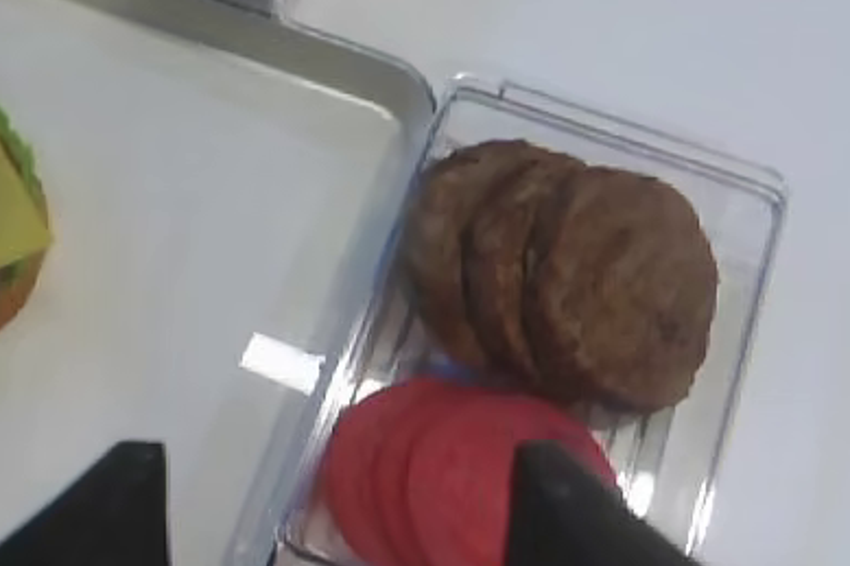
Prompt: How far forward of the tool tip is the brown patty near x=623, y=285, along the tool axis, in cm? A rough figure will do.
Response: 26 cm

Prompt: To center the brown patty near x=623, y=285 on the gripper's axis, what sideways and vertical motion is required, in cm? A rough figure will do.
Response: 10 cm right, then 7 cm down

